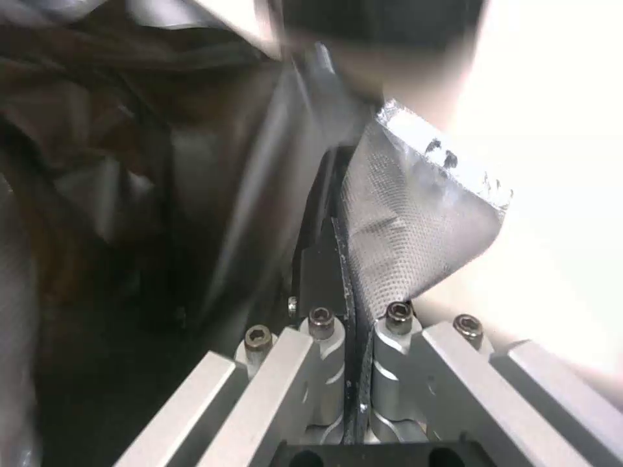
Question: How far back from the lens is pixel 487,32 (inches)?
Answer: 13.5

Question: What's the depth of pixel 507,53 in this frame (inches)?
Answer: 13.7

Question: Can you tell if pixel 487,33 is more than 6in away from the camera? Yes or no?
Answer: yes

